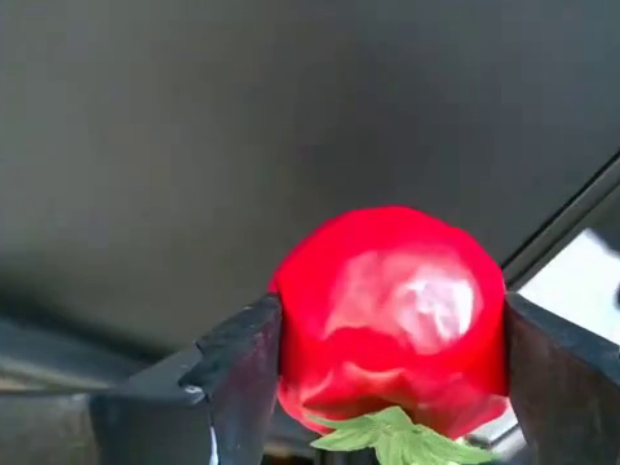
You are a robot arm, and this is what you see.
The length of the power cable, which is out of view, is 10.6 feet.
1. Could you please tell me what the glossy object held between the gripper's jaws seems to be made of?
Shiny plastic, it seems
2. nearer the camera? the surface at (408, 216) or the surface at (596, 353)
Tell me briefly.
Closer: the surface at (596, 353)
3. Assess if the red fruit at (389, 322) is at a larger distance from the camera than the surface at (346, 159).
no
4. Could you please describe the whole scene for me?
A shiny red, tomato-like object with green leaves at its lower edge is held between two dark gripper jaws. Behind it is a mostly plain, dark grey surface, with a bright white area at the right. The background looks rather blurry.
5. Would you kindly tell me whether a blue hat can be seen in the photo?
No, there isn't one.
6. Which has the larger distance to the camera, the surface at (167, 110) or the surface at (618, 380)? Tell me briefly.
The surface at (167, 110), by depth.
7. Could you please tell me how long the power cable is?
The power cable is 10.6 feet long.
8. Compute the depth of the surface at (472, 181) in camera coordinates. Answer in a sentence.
It's 6.9 inches away.
